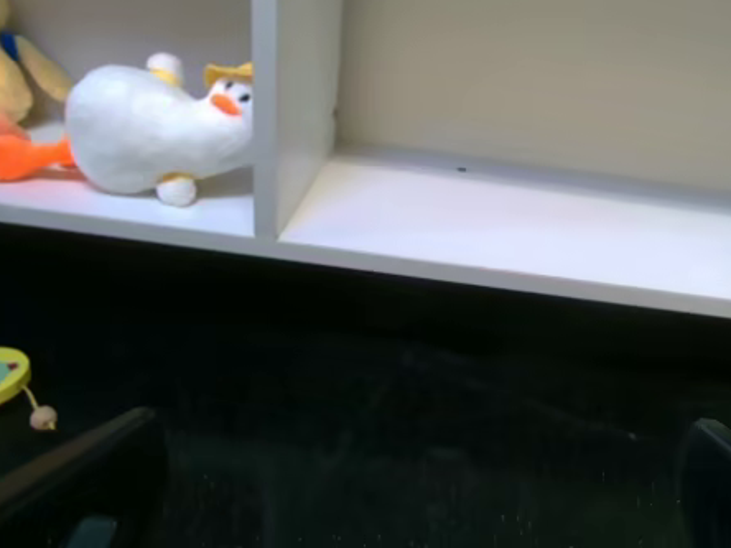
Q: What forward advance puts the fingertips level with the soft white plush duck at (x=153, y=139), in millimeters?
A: roughly 229 millimeters
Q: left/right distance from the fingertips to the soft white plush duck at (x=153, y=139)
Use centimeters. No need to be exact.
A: left: 16 centimeters
